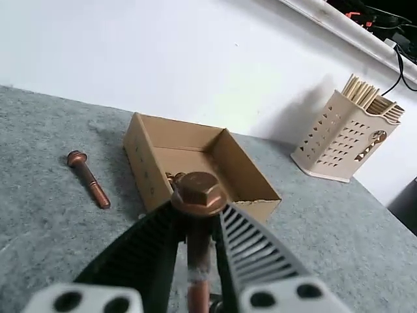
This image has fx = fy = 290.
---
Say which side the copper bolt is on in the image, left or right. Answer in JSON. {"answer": "left"}
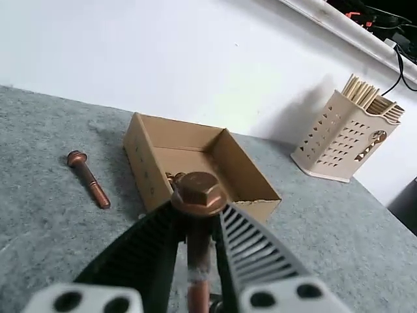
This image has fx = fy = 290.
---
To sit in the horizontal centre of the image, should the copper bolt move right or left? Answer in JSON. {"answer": "right"}
